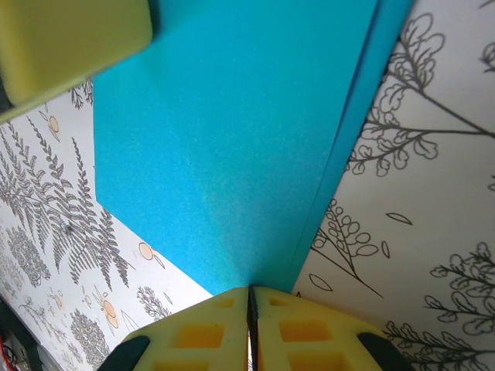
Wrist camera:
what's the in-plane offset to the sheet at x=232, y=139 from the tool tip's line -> left 0.6 centimetres / up 4.9 centimetres
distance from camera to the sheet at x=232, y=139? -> 7.8 centimetres
